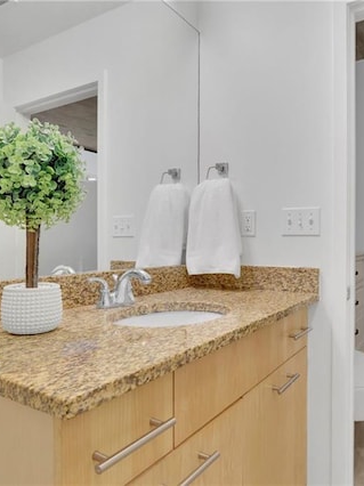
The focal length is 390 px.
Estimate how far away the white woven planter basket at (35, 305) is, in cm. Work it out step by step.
Endpoints: (0, 308), (63, 308)
Real size ≈ 14.2 cm
Apparent size = 63 − 0 = 63 px
Depth = focal length × real size ÷ apparent size = 390 × 14.2 ÷ 63 = 87.9 cm
